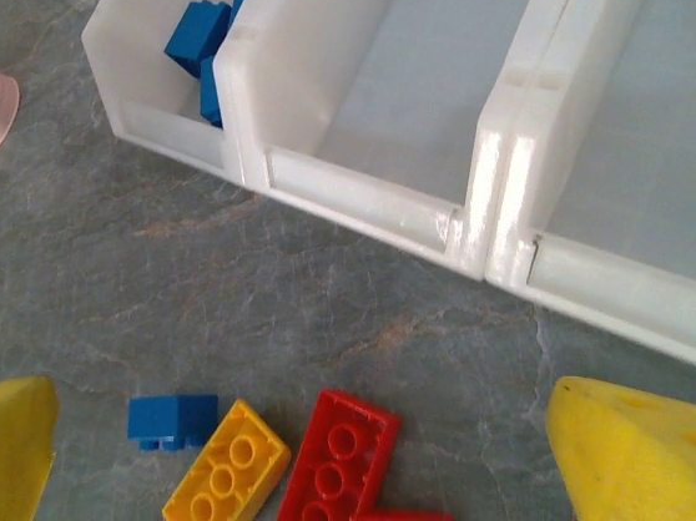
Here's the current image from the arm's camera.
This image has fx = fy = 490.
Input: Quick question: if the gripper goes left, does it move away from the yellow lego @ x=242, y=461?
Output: no
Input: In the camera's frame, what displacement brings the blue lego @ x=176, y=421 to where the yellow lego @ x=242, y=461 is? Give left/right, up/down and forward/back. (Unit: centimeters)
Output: 3.2 centimeters to the right, then 1.5 centimeters down, then 0.8 centimeters back
